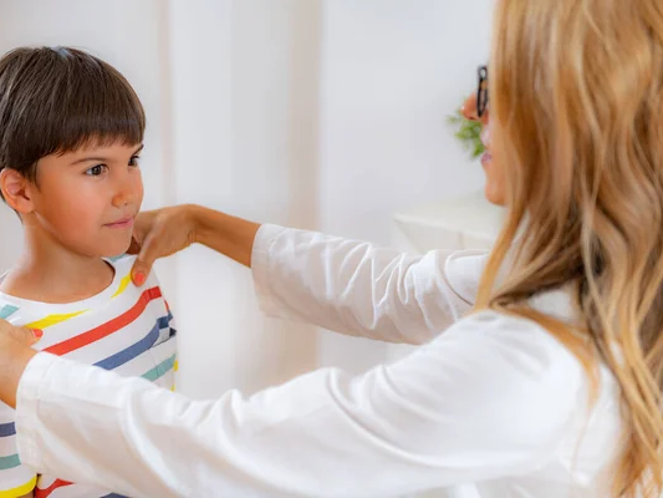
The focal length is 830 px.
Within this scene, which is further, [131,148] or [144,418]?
[131,148]

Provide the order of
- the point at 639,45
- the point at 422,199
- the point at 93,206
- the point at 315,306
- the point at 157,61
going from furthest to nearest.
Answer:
the point at 422,199, the point at 157,61, the point at 315,306, the point at 93,206, the point at 639,45

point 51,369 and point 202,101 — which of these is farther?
point 202,101

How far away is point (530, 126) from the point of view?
0.71m

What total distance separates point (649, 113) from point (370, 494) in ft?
1.28

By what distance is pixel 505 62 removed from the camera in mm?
692

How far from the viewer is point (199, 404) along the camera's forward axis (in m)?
0.75

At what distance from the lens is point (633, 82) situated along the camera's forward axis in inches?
25.9

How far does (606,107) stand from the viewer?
0.67 m

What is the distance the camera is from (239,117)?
5.09ft

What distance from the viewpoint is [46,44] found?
1389 mm

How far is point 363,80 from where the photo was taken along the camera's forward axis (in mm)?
1666

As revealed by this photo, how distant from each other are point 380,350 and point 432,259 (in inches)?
31.3

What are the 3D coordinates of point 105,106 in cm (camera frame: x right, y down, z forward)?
(-26, -16, 94)

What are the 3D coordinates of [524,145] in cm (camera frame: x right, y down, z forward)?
(17, -9, 71)

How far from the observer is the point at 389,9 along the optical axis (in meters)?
1.62

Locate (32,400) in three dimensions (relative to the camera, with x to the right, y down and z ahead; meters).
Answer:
(-0.27, 0.14, 0.75)

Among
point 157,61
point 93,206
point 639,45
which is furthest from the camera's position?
point 157,61

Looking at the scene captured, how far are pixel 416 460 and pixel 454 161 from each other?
1.12 meters

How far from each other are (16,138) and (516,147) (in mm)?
548

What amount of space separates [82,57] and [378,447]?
58 centimetres

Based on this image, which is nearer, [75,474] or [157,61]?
[75,474]

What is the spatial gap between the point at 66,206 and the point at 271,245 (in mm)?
318
